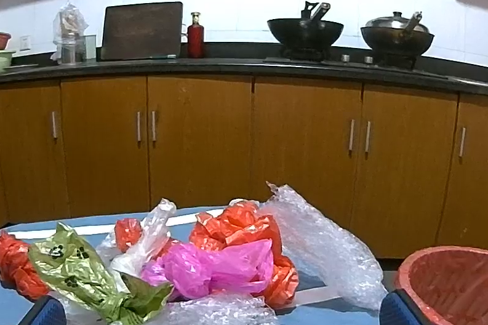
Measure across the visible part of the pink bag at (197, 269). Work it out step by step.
Actual size ~ 13.2 cm
Opposite edges: (141, 273), (272, 266)
Apparent size = sqrt((272 - 141)**2 + (273 - 266)**2) = 131 px
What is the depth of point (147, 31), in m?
1.753
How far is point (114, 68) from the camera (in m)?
1.321
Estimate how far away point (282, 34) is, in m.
1.413
